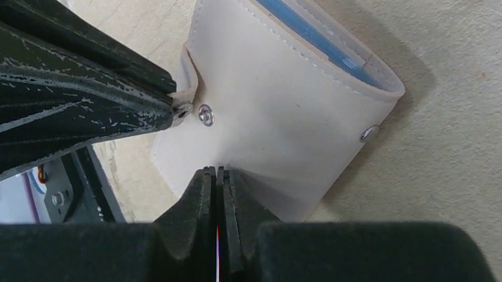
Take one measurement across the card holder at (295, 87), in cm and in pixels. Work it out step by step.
Real size ≈ 7.5 cm
Edges: (185, 50), (341, 172)
Size in the image = sqrt((341 - 185)^2 + (172 - 50)^2) = 198 px
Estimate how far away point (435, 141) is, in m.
0.111
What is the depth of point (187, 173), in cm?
17.3
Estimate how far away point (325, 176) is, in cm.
12.8
